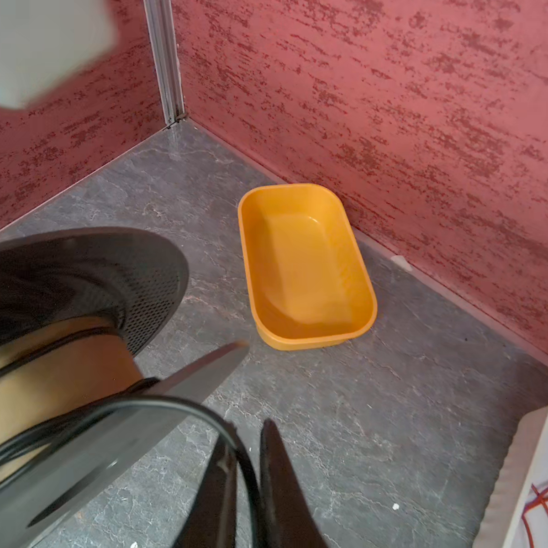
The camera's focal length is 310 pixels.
From the wrist camera, does the white tray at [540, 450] show up left or right of the gripper? Tell me briefly.
=> Easy: right.
Would you say the grey spool at [123, 267] is less than 20 cm from the gripper's fingertips? Return a boolean.
=> True
Self-check: in my camera frame, up or down to aim at the white tray? Tell me briefly.
=> Should be down.
How far should the end effector advance along its axis to be level with the white tray? Round it. Tell me briefly.
=> Around 14 cm forward.
